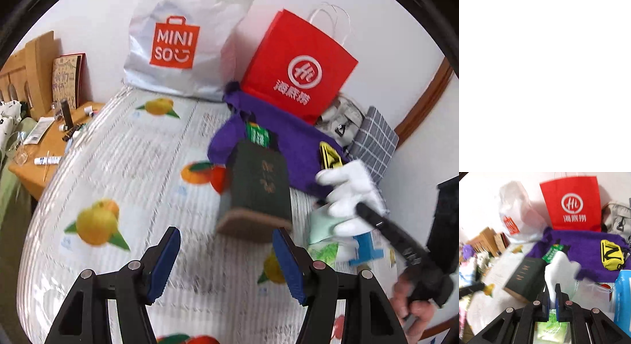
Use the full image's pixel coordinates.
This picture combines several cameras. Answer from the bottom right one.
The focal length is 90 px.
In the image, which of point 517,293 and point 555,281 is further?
point 517,293

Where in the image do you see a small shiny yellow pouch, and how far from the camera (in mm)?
(612, 256), 196 mm

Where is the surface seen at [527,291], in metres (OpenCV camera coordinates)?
(-0.040, 0.073, 0.177)

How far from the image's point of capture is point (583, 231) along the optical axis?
1.078ft

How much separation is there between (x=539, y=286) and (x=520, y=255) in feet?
0.715

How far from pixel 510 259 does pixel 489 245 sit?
0.606m

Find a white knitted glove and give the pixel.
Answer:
[559, 269]

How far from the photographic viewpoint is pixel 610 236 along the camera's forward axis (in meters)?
0.272

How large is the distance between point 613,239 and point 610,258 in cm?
13.5

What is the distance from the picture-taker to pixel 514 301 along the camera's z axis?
228mm

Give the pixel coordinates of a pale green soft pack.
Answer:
(551, 330)

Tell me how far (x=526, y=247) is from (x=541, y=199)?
0.294 meters

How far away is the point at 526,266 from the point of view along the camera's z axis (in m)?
0.228

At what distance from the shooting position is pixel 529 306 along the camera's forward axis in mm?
70

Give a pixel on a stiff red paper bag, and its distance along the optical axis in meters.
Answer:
[570,203], 0.280 meters

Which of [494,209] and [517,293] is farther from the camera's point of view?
[494,209]

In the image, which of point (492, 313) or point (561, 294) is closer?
point (561, 294)

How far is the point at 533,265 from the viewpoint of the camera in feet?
0.736

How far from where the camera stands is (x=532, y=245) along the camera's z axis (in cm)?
41.7

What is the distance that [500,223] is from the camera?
679mm

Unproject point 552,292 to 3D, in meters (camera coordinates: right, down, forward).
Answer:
(0.008, 0.043, 0.103)

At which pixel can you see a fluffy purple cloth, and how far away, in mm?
[586, 255], 271 mm
